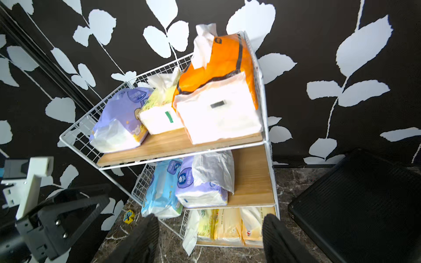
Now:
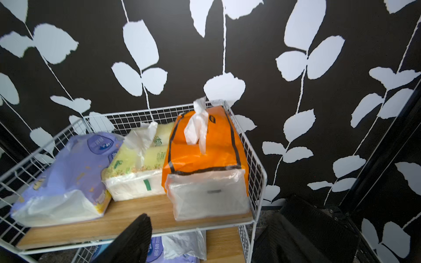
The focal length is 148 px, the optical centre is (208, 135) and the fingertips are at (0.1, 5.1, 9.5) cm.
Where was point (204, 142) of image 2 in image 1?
[209, 62]
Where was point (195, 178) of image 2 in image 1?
[196, 92]
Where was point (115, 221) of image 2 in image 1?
[149, 148]
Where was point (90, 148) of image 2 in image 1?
[130, 98]
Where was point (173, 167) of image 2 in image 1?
[180, 90]
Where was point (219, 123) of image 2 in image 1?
[226, 43]
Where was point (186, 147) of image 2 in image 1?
[192, 71]
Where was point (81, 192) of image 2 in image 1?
[119, 122]
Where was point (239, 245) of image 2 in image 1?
[269, 185]
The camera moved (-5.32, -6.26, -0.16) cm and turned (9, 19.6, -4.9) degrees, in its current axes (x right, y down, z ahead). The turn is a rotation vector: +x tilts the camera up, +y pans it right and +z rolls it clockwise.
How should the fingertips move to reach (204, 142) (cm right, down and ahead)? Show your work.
In image 1: (209, 62)
Lens distortion: small, but non-square pixels can throw off triangulation
Depth ≈ 17.9 cm
Right of the camera = (x - centre x) · depth / focal length = (204 - 208) · 17.9 / 148 = -0.5 cm
Down from the camera = (y - centre y) · depth / focal length = (142 - 135) · 17.9 / 148 = 0.8 cm
From the fingertips = (right, down, depth) - fingertips = (-0.5, 0.8, 17.9) - (0.1, 5.1, 9.5) = (-0.6, -4.3, 8.4) cm
Between the fingers? no
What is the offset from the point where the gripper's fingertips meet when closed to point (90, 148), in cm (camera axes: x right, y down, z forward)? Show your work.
In image 1: (130, 98)
Lens distortion: small, but non-square pixels can throw off triangulation
Depth ≈ 22.7 cm
Right of the camera = (x - centre x) · depth / focal length = (90 - 208) · 22.7 / 148 = -18.1 cm
Down from the camera = (y - centre y) · depth / focal length = (148 - 135) · 22.7 / 148 = 2.0 cm
From the fingertips = (right, down, depth) - fingertips = (-18.1, 2.0, 22.7) - (0.1, 5.1, 9.5) = (-18.2, -3.1, 13.2) cm
Between the fingers? no
